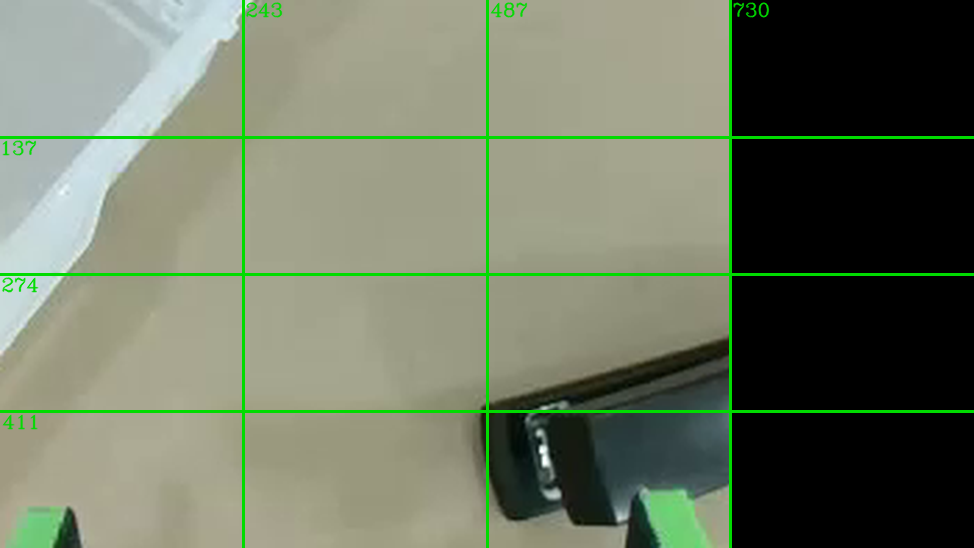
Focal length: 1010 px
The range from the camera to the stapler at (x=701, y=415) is 0.228 metres.
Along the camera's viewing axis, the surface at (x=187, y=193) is 0.261 metres out.
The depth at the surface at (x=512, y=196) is 0.276 metres.
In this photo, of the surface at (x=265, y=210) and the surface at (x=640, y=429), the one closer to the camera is the surface at (x=640, y=429).
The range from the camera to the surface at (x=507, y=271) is 0.274 metres.
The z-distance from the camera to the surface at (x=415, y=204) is 0.271 metres.
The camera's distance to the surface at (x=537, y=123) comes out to 0.279 metres.
